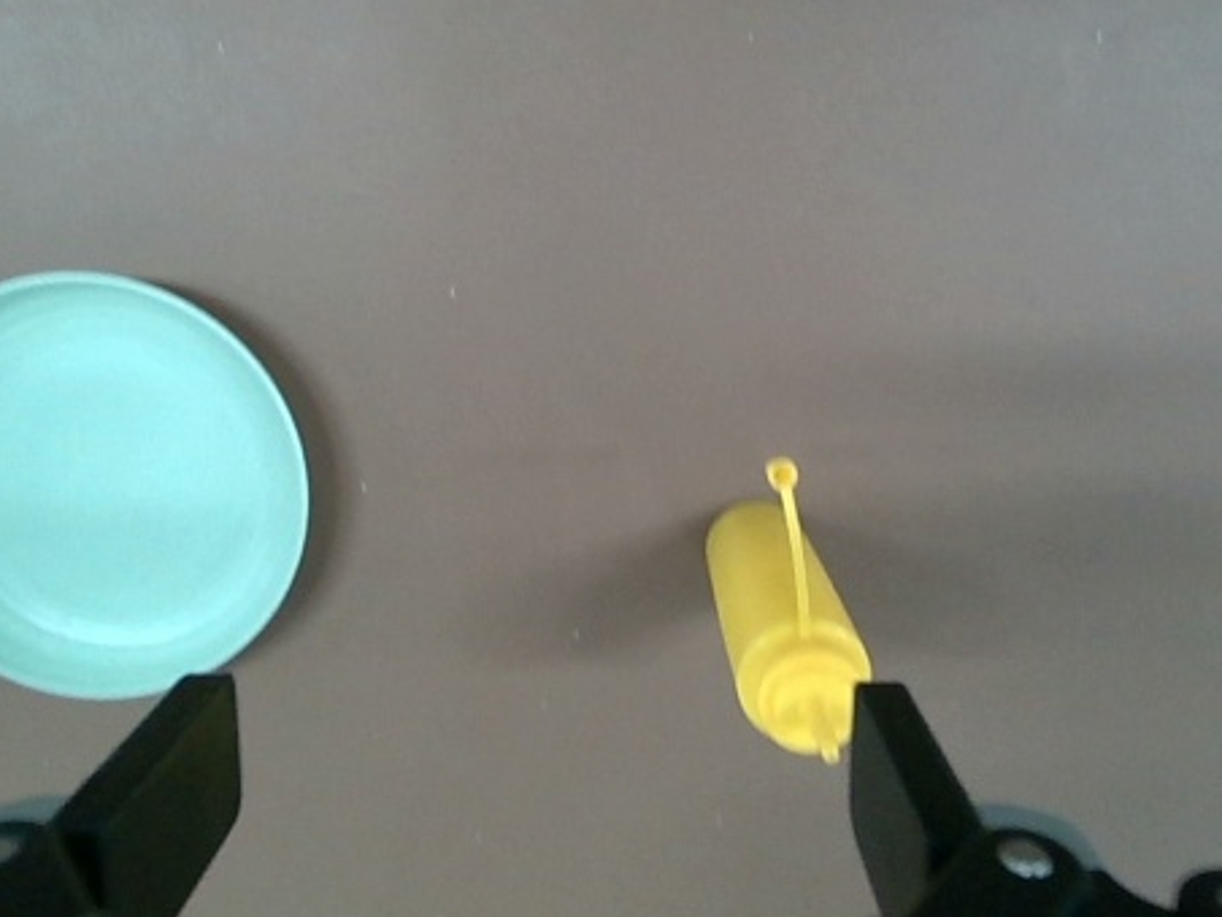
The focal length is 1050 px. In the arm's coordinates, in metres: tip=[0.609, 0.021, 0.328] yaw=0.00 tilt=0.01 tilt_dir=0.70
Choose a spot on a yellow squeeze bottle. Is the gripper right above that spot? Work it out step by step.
Yellow squeeze bottle: at (798, 658)
Going straight down, the gripper lands at: (588, 374)
Gap right in the image ≈ 0.073 m
Gap up in the image ≈ -0.076 m
Image right, in the arm's axes = (cos(yaw), sin(yaw)) = (cos(0.00), sin(0.00)) = (1.000, 0.000)
Image up, in the arm's axes = (-sin(yaw), cos(yaw)) = (0.000, 1.000)
Move = gap right · image right + gap up · image up = 0.073 · (1.000, 0.000) + (-0.076) · (0.000, 1.000) = (0.073, -0.076) m
Goal = tip + move = (0.609, 0.021) + (0.073, -0.076) = (0.682, -0.055) m
Distance to move = √(0.073² + (-0.076)²) = 0.105 m
Lined up (within 0.02 m)? 0.105 ≥ 0.02, so no
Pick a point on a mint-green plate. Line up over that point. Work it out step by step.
Mint-green plate: at (90, 482)
Going straight down, the gripper lands at: (588, 374)
Gap right in the image ≈ -0.236 m
Gap up in the image ≈ -0.049 m
Image right, in the arm's axes = (cos(yaw), sin(yaw)) = (cos(0.00), sin(0.00)) = (1.000, 0.000)
Image up, in the arm's axes = (-sin(yaw), cos(yaw)) = (0.000, 1.000)
Move = gap right · image right + gap up · image up = -0.236 · (1.000, 0.000) + (-0.049) · (0.000, 1.000) = (-0.236, -0.049) m
Goal = tip + move = (0.609, 0.021) + (-0.236, -0.049) = (0.373, -0.028) m
Distance to move = √((-0.236)² + (-0.049)²) = 0.241 m
Already lined up (within 0.02 m)? 0.241 ≥ 0.02, so no
